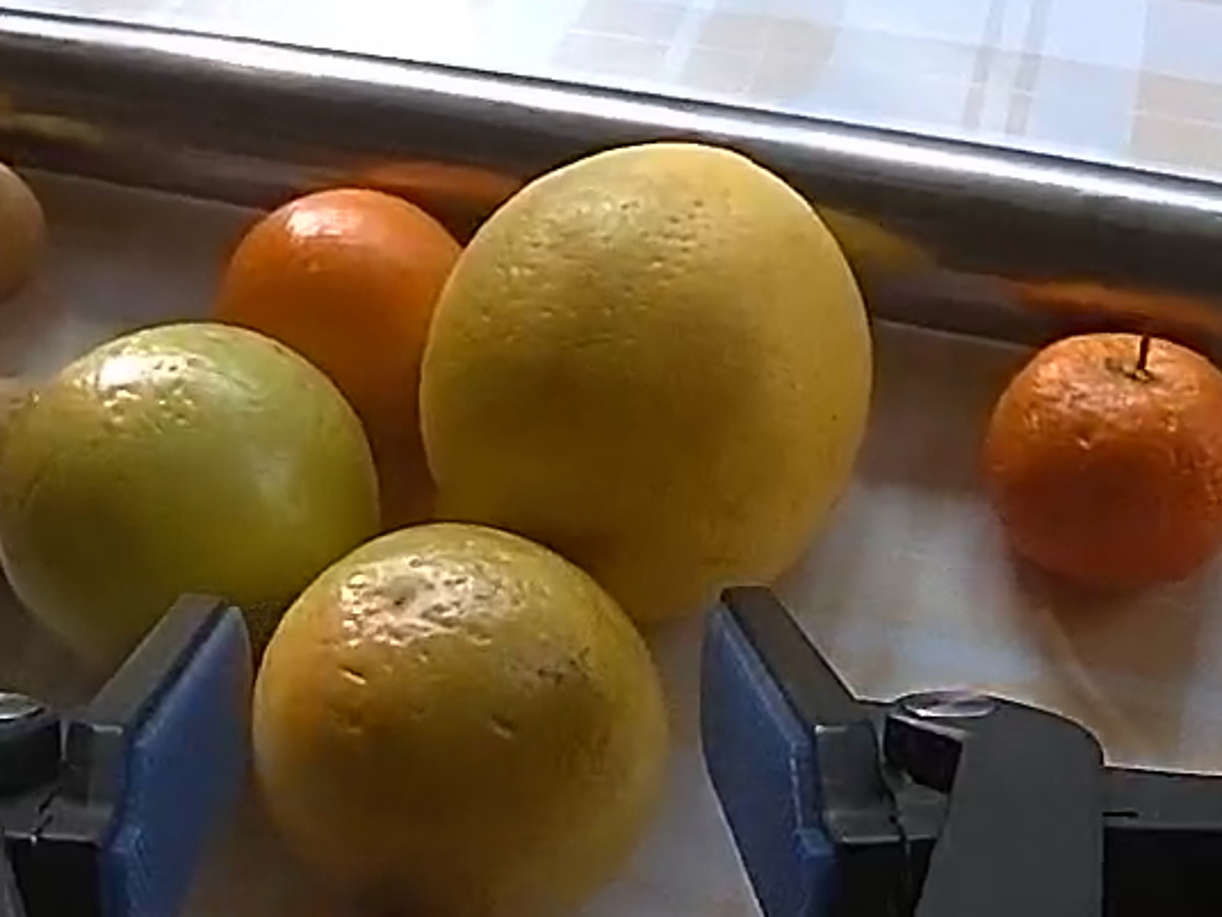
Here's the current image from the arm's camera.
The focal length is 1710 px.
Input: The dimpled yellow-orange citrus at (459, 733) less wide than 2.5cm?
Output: No
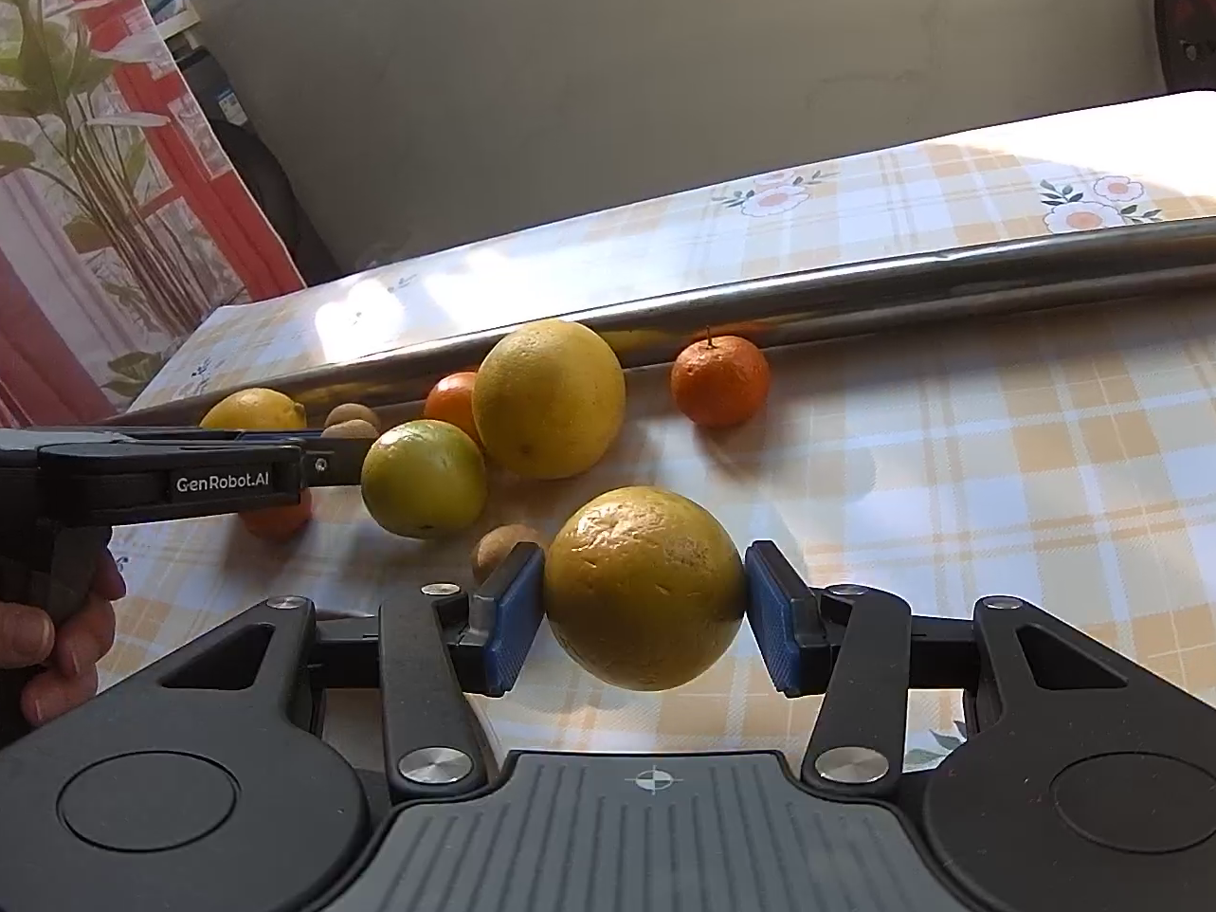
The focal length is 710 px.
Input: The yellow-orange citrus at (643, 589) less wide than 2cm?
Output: No
